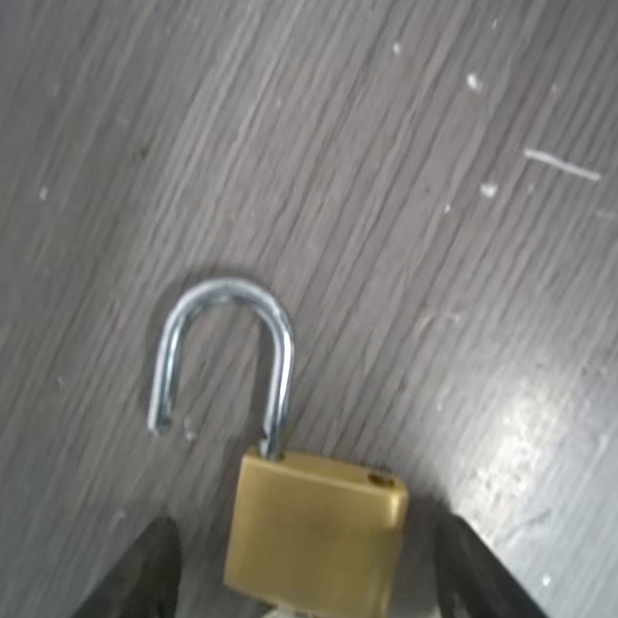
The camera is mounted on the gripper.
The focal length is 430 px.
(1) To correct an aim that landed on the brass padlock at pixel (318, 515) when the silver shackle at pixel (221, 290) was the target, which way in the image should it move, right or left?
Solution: Left.
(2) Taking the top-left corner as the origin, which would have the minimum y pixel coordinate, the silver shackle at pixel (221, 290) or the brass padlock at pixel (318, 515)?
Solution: The silver shackle.
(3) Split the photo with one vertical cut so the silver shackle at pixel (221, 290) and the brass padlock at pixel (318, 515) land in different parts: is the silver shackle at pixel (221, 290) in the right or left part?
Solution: Left.
